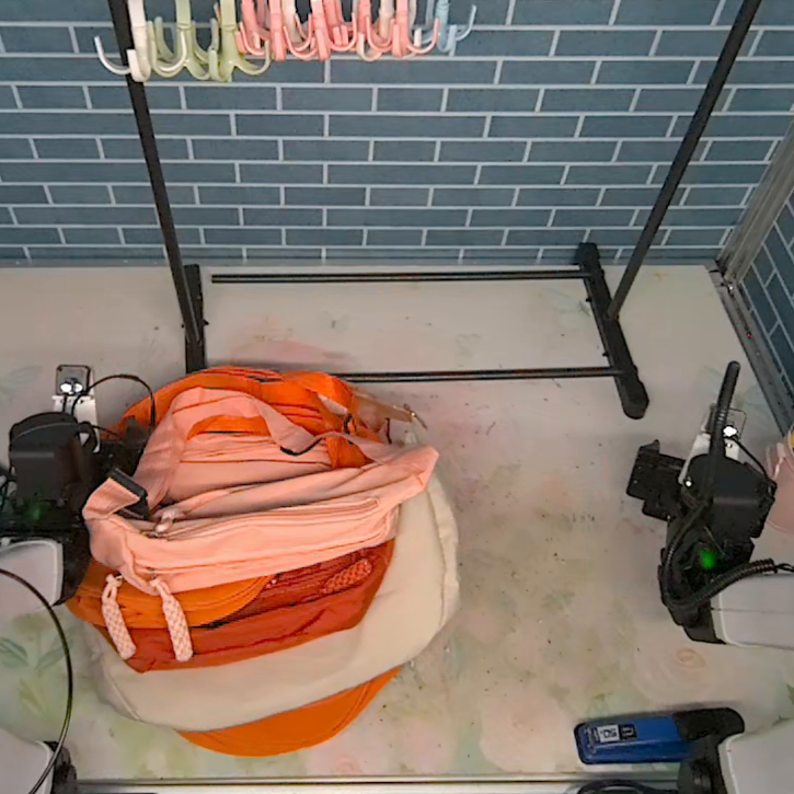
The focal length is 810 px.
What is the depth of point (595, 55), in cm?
100.6
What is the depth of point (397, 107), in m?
1.06
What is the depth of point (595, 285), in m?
1.20
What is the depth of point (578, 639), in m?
0.88
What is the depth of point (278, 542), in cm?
71.9
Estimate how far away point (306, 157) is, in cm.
111.6
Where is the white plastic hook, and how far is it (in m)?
(136, 66), 0.724 m
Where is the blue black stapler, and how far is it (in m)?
(680, 732), 0.775 m
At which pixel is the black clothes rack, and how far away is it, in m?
(188, 279), 1.221 m
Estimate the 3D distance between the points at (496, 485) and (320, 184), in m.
0.48
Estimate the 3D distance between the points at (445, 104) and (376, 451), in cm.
51.2
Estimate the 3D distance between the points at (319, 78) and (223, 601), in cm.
64.8
